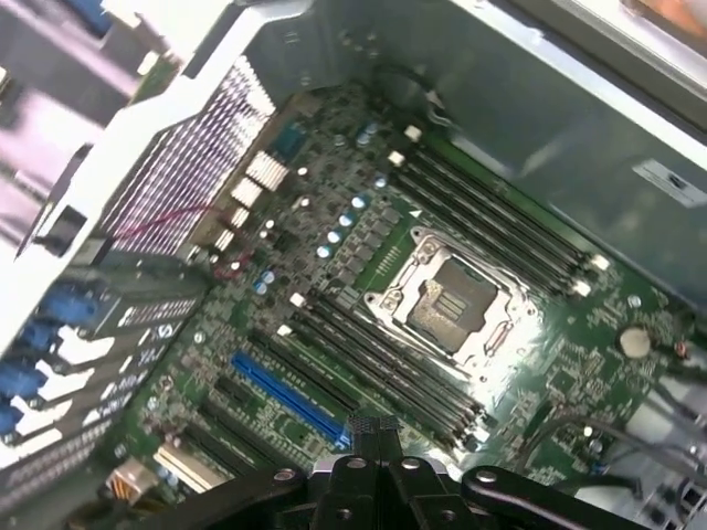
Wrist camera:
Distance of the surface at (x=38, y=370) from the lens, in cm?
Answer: 19.7 centimeters
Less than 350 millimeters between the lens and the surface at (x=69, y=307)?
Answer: yes
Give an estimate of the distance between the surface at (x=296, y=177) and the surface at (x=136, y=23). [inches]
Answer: 5.1 inches
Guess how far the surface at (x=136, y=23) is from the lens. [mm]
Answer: 208 millimeters
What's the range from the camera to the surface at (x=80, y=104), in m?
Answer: 0.283 meters
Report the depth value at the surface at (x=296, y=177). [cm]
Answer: 30.7 centimeters
